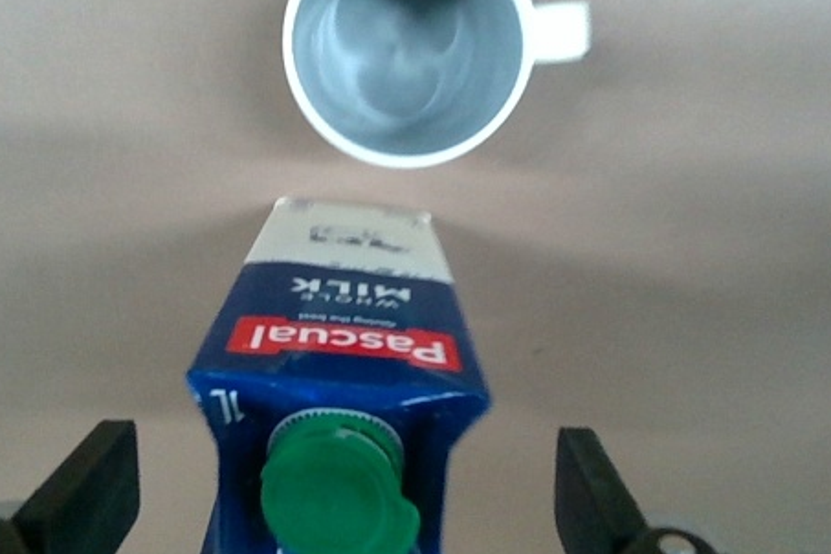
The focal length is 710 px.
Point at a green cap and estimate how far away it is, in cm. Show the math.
Position in the image: (336, 510)
Edges: (261, 492), (400, 492)
Span in pixels = 400 - 261 = 139 px
Real span: about 2.9 cm
Distance from the camera = focal length * real span / span in pixels = 710 * 2.9 / 139 = 14.8 cm
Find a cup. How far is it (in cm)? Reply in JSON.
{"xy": [417, 33], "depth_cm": 31.8}
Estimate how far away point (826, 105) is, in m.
0.338
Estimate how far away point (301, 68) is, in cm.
25.2
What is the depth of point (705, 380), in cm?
36.4
